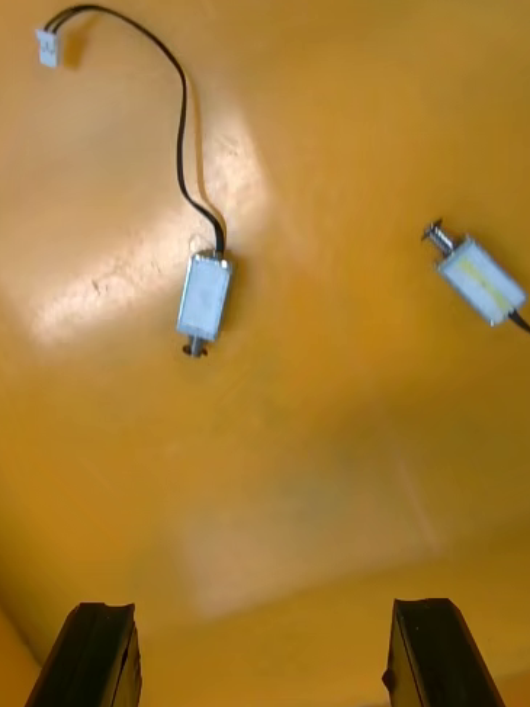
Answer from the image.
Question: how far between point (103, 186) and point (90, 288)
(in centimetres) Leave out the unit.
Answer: 2.8

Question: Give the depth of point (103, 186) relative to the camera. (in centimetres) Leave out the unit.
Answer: 15.2

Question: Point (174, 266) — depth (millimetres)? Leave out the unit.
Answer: 156

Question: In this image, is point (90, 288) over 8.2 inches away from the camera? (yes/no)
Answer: No.

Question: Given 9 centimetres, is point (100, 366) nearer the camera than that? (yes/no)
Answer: No.

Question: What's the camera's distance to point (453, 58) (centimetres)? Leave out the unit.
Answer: 13.2

